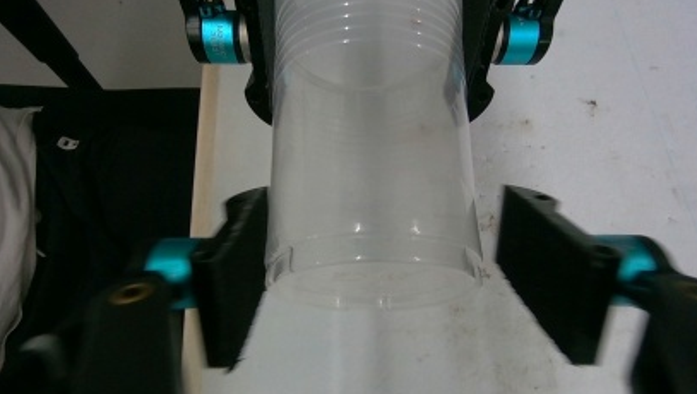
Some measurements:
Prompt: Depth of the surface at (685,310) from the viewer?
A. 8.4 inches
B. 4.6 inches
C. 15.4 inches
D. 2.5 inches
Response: D.

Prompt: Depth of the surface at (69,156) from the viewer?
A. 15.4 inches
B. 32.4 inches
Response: A.

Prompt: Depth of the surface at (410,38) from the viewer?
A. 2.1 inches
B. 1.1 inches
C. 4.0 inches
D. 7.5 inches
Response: C.

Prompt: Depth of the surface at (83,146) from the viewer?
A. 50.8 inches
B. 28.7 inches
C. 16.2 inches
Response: C.

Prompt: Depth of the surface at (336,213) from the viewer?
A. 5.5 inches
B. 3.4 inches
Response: B.

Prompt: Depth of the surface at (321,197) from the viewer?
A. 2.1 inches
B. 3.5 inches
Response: B.

